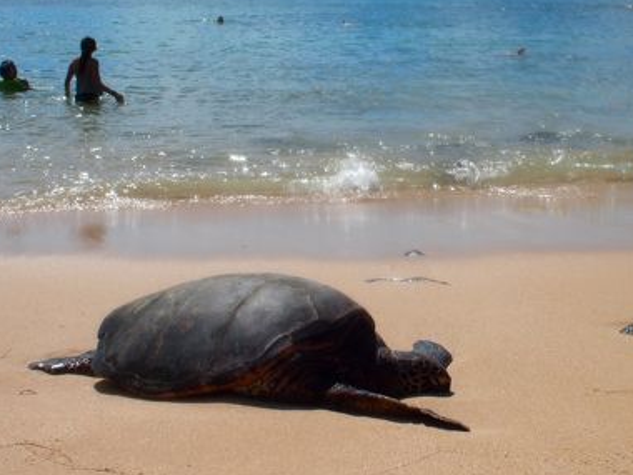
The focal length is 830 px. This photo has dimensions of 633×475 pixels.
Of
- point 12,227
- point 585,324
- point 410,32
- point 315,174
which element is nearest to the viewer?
point 585,324

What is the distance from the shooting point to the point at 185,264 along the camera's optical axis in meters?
7.02

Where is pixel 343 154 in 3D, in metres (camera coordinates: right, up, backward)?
(0.41, 1.24, -12.28)

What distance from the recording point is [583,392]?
14.0ft

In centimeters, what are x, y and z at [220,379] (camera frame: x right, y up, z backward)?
(-48, -71, -427)

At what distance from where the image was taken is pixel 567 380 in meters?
4.42

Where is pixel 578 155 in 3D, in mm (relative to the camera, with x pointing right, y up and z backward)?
(3918, 1214, -12176)

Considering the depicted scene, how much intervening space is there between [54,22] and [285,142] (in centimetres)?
4816

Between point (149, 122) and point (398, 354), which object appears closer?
point (398, 354)

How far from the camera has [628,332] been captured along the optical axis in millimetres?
5163

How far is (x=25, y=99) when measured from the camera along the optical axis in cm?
1740

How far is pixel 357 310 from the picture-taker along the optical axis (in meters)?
4.50

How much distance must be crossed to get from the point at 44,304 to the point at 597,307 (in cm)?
385

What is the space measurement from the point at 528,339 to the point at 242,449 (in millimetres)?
2176

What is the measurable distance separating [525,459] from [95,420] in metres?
1.93

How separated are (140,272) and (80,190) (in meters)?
3.57

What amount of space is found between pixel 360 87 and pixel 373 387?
16.4 m

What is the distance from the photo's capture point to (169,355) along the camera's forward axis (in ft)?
14.5

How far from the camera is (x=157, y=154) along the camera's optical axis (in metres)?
12.2

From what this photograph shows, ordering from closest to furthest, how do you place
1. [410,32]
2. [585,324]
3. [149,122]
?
[585,324]
[149,122]
[410,32]

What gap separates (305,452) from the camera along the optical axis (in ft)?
11.9

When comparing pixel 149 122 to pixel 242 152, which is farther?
pixel 149 122

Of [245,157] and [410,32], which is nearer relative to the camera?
[245,157]
